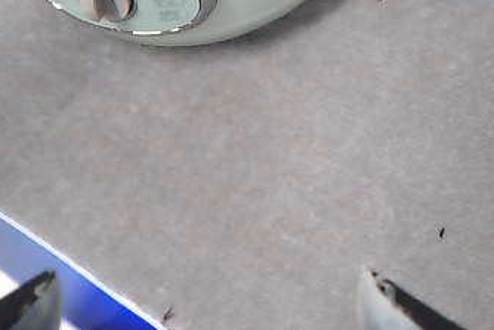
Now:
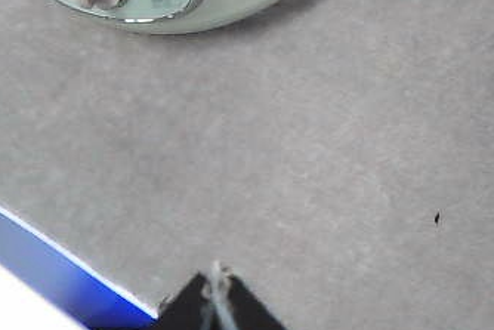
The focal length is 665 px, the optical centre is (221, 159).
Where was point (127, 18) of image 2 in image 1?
[135, 30]
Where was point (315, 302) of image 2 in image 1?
[319, 315]
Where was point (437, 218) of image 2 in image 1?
[441, 232]
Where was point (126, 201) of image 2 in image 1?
[131, 212]
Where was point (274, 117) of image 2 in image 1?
[280, 130]
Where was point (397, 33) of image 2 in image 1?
[402, 47]
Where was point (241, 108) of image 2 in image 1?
[247, 121]
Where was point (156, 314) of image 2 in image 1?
[160, 325]
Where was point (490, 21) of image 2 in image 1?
out of view
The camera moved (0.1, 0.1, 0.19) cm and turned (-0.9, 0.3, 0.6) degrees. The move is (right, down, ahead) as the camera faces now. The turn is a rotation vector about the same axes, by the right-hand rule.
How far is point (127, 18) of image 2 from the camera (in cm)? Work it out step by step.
Same point in image 1: (135, 30)
Lens distortion: small
Without the rotation = (135, 30) rotated by (0.9, -0.3, -0.6) degrees = (130, 20)
Disparity in x = 130 - 127 = 3 px, too small to triangulate
Depth by eye ≈ 39.7 cm
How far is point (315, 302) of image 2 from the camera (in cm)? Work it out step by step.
Same point in image 1: (319, 315)
Lens distortion: small
Without the rotation = (319, 315) rotated by (0.9, -0.3, -0.6) degrees = (317, 303)
Disparity in x = 317 - 315 = 2 px, too small to triangulate
Depth by eye ≈ 36.5 cm
